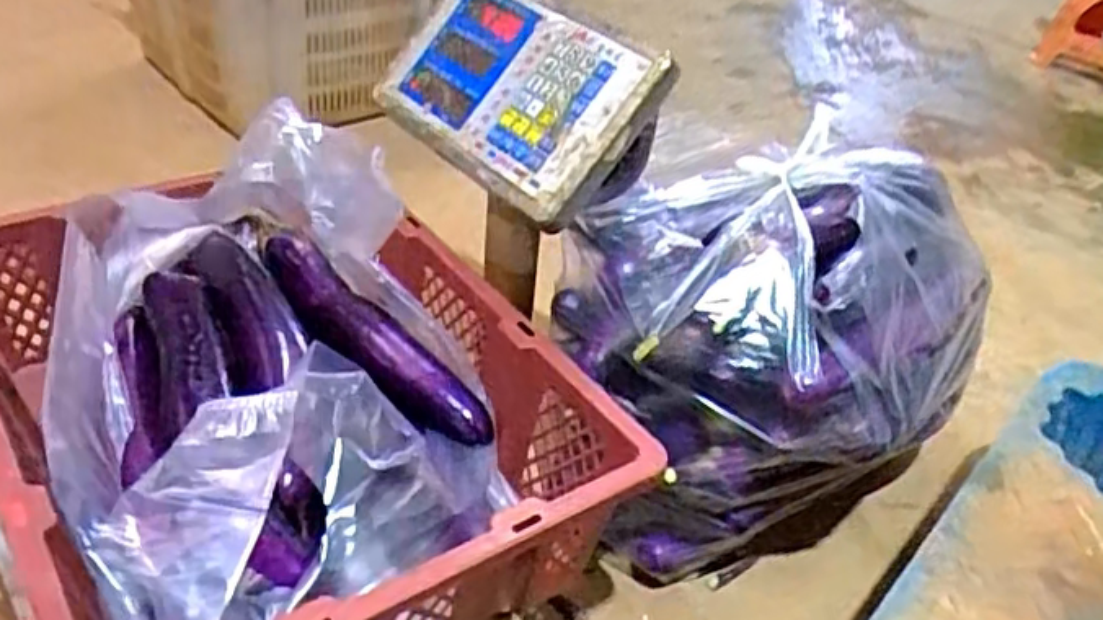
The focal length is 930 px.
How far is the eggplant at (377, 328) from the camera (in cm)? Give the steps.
Opposite edges: (264, 244), (486, 445)
Real size ≈ 23.0 cm
Apparent size = sqrt((486 - 264)^2 + (445 - 244)^2) = 299 px
Distance = focal length * real size / apparent size = 930 * 23.0 / 299 = 71.5 cm
